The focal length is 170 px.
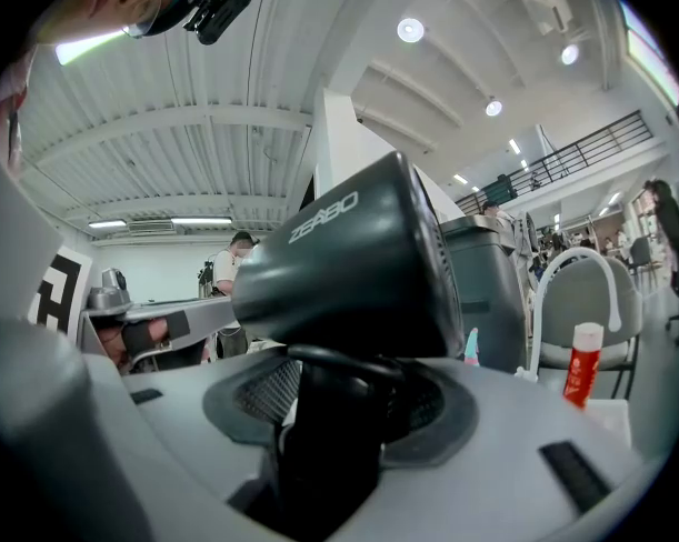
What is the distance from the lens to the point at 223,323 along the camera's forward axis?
14.0 centimetres

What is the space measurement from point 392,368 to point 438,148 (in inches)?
269.82

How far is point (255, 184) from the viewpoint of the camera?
2277 mm

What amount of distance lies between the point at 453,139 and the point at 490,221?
6.08 m

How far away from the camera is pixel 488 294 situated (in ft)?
1.50

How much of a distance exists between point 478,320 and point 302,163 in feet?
7.00

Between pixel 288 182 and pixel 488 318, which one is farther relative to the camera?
pixel 288 182

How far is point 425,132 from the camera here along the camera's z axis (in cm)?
395.6

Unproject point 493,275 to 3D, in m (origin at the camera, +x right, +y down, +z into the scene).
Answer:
(0.523, 0.022, 0.452)

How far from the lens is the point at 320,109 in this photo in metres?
0.96

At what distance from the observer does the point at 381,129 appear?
3.83 m

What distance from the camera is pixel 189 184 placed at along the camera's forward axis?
192.9cm

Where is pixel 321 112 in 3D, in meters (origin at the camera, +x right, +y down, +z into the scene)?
(-0.128, -1.139, 0.923)

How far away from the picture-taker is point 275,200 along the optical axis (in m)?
2.68

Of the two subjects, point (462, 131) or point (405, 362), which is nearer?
point (405, 362)

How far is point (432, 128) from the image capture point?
3.76 metres

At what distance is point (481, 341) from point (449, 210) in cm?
286.2

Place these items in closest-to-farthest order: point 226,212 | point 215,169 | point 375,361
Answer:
point 375,361 → point 215,169 → point 226,212

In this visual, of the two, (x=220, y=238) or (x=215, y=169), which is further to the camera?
(x=220, y=238)

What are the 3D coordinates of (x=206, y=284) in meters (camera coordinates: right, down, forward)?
(-1.463, 0.165, 1.558)

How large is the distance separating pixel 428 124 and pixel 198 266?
23.991 feet

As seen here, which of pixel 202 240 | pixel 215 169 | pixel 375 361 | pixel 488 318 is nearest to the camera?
pixel 375 361

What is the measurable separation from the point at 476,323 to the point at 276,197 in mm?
3080
